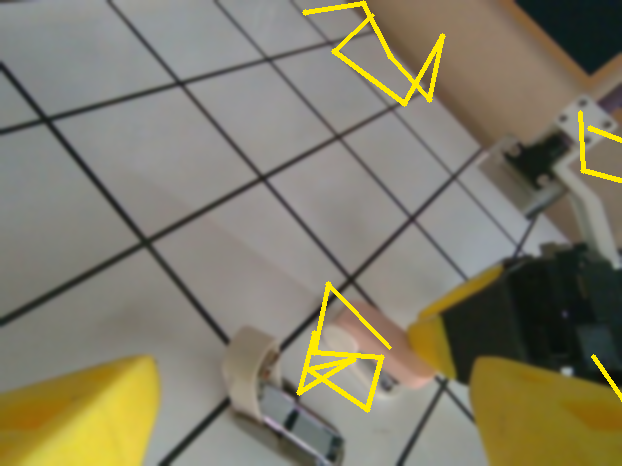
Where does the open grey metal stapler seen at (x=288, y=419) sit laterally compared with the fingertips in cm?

left by 1.3

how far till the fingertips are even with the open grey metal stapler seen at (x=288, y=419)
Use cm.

6.5

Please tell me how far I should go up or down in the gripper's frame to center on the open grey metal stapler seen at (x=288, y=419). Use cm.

down by 10.0

